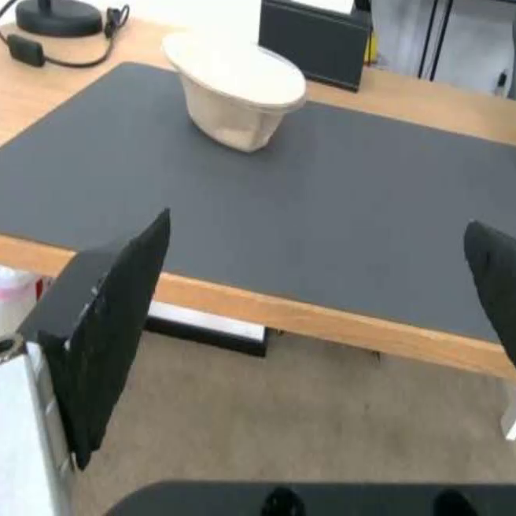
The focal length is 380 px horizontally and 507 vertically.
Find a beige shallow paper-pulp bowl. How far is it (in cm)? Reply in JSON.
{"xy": [228, 100], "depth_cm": 41.6}
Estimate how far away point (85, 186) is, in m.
0.376
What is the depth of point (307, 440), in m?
1.083
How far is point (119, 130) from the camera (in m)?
0.464
